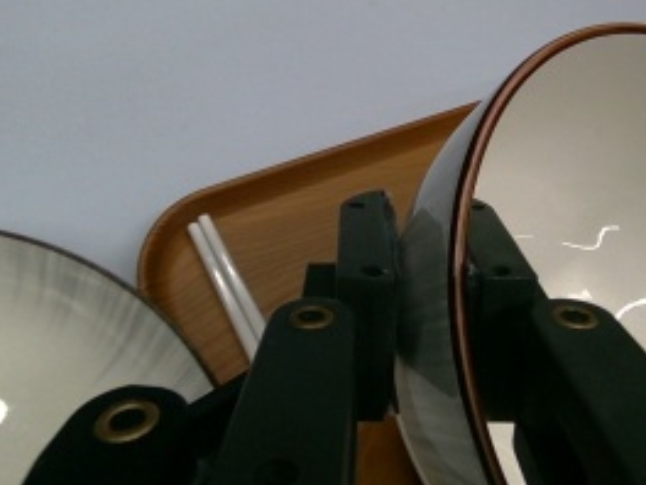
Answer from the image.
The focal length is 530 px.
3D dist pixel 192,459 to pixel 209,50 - 0.214 m.
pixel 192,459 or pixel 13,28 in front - Pixel 192,459.
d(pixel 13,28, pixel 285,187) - 0.130 m.
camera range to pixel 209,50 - 0.244 m.
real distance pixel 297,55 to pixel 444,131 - 0.078 m.
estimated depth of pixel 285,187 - 0.212 m.
